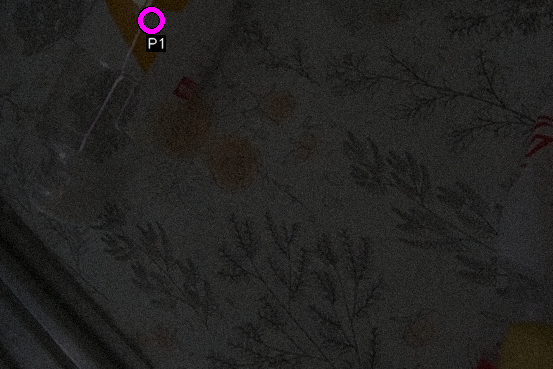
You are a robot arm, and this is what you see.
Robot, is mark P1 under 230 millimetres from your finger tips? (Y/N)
Y
